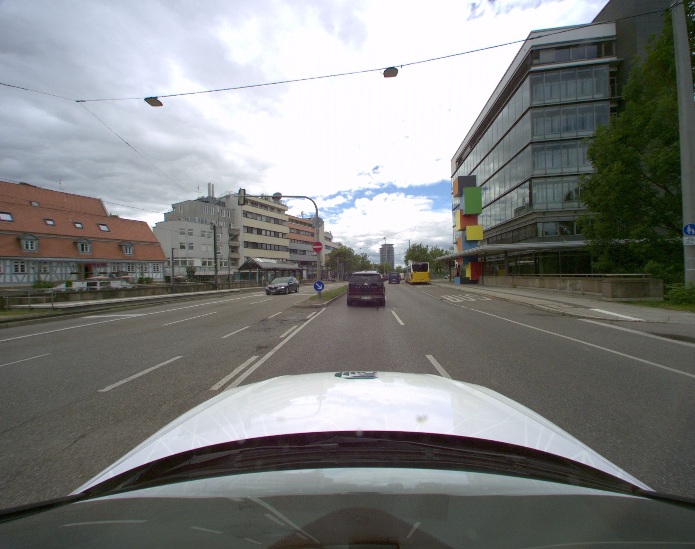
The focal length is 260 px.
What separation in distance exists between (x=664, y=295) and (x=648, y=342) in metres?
6.64

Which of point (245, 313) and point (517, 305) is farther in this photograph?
point (517, 305)

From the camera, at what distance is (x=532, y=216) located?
25.3m

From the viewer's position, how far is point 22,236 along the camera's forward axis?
99.1ft

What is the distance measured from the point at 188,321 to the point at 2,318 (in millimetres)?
10765

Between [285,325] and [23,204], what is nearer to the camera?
[285,325]

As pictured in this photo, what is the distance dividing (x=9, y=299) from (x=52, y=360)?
16.5m

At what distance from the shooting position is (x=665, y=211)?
11656 mm

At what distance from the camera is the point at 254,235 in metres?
67.5

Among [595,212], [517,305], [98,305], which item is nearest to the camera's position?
[517,305]

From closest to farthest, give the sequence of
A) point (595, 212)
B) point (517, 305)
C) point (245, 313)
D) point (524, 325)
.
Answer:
1. point (524, 325)
2. point (245, 313)
3. point (517, 305)
4. point (595, 212)

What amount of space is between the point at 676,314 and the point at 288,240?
7782 cm

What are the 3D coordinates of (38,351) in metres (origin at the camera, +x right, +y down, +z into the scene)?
(-6.96, 1.73, 5.77)

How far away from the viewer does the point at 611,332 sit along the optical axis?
656 centimetres

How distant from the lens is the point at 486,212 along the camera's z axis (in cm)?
3449

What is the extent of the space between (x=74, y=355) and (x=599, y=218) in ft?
70.3

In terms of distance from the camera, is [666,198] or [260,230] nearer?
[666,198]

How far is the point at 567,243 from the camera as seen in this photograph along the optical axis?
21260 millimetres

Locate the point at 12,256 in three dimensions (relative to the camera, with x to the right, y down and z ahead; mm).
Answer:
(-37029, -1770, 28331)

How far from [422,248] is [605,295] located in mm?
42985

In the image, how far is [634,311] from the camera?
871 cm

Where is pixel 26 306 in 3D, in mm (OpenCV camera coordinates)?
(-18054, 1843, 14386)

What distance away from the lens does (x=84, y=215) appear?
37945 mm
